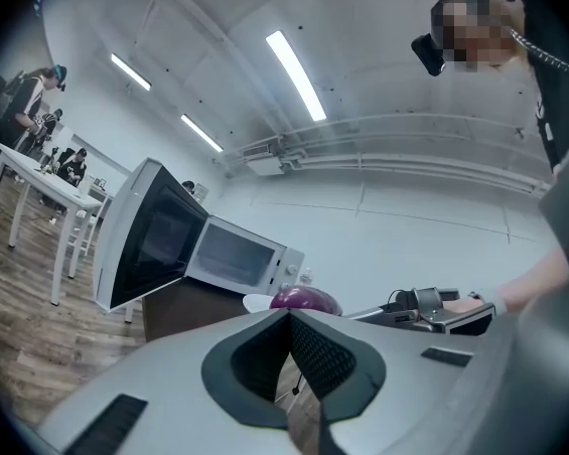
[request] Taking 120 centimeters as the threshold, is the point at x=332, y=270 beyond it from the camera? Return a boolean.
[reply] true
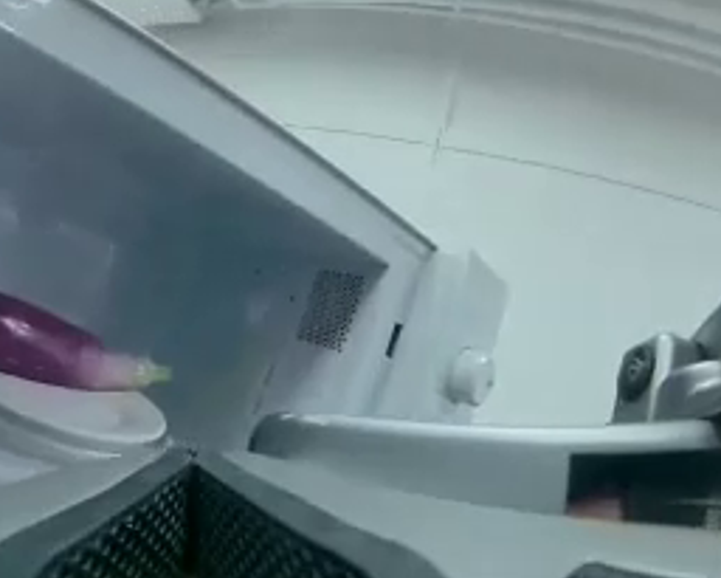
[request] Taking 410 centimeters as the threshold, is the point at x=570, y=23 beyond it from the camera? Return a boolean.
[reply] false
